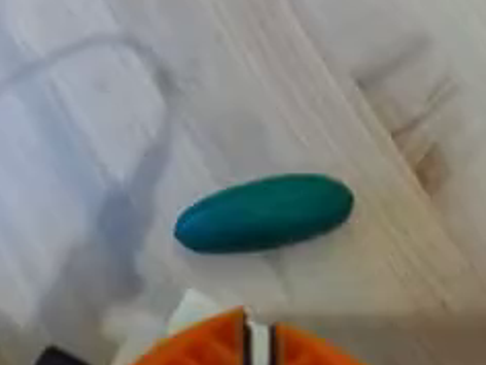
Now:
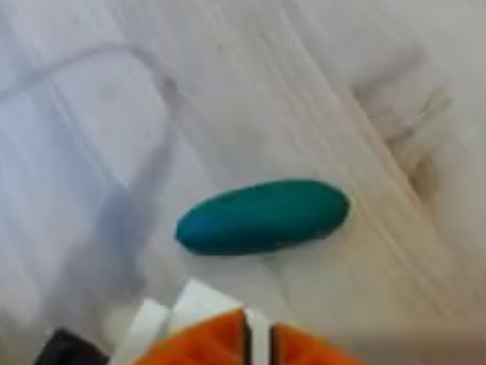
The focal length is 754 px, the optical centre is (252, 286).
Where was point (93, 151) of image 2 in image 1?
[88, 147]
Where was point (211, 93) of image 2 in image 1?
[209, 85]
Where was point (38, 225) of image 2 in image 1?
[32, 224]
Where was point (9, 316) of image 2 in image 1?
[4, 320]
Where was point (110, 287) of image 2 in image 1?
[108, 288]
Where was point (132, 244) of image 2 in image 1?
[130, 243]
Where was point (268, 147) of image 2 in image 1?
[269, 140]
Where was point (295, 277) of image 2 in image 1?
[298, 275]
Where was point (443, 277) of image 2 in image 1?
[452, 273]
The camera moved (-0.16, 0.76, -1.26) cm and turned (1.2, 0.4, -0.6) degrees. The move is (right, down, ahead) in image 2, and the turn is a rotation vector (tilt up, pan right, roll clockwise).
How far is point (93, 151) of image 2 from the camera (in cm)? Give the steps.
Match in image 1: (88, 147)
Lens distortion: small
With the camera's turn undone = (88, 147) rotated by (-1.2, -0.4, 0.6) degrees = (84, 161)
Shift in y = 161 − 151 = 10 px
Pixels from centre = 161 − 286 = -125 px
Depth = (focal length × move down − pixels from centre × move ahead) ÷ shift = (754 × 0.76 − (-125) × (-1.26)) ÷ 10 = (573.04 − 157.5) ÷ 10 = 415.54 ÷ 10 = 41.6 cm
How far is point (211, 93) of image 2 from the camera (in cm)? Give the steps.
Match in image 1: (209, 85)
Lens distortion: small
With the camera's turn undone = (209, 85) rotated by (-1.2, -0.4, 0.6) degrees = (206, 101)
Shift in y = 101 − 93 = 8 px, too small to triangulate
Depth by eye ≈ 41.7 cm
